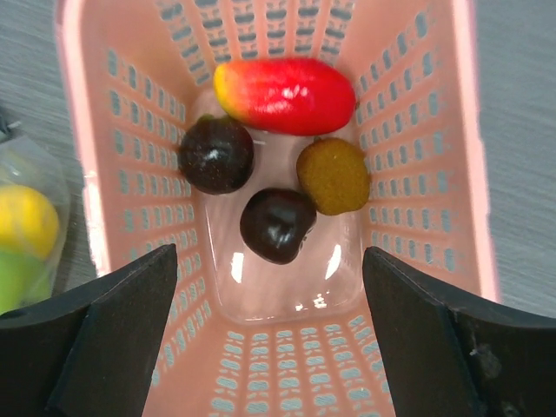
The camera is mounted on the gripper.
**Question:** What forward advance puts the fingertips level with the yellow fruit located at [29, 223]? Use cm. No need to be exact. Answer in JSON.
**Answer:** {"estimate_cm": 9}

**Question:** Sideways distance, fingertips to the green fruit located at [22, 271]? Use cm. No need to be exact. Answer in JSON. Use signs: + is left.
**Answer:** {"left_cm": 18}

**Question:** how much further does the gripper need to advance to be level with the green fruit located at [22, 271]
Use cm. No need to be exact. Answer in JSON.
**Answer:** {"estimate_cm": 4}

